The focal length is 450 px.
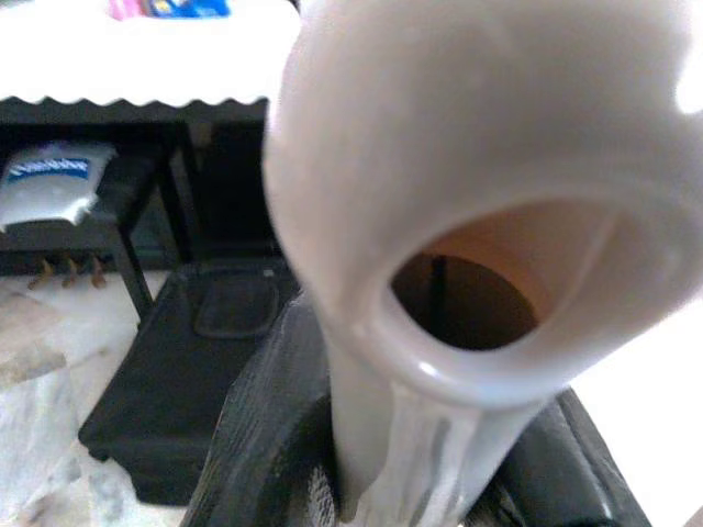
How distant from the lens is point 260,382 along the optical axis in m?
0.064

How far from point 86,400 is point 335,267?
1.159m

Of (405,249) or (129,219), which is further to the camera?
(129,219)

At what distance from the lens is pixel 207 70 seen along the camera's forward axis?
730mm

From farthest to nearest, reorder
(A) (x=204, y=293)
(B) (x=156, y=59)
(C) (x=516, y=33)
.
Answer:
1. (A) (x=204, y=293)
2. (B) (x=156, y=59)
3. (C) (x=516, y=33)

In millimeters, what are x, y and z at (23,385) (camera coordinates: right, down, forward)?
(-757, 284, 1036)

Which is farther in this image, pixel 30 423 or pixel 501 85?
pixel 30 423

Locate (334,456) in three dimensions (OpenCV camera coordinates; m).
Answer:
(-0.002, 0.027, 0.063)

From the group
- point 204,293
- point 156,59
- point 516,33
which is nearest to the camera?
point 516,33

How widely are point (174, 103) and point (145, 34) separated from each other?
107mm

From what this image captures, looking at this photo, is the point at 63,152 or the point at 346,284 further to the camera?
the point at 63,152

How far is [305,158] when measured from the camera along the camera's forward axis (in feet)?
0.208

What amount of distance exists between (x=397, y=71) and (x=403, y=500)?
5.6cm

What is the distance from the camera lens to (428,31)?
0.054 m

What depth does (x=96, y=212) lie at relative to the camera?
0.821 m

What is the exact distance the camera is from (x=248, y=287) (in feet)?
3.219

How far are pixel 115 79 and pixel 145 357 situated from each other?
1.597ft

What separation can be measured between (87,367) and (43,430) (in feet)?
0.529

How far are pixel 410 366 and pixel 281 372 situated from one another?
2.1 centimetres

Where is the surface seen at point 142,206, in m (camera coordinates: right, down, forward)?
(-0.436, -0.116, 0.932)

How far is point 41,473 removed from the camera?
2.915ft

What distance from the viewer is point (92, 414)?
29.30 inches

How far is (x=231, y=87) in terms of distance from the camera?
2.442 feet
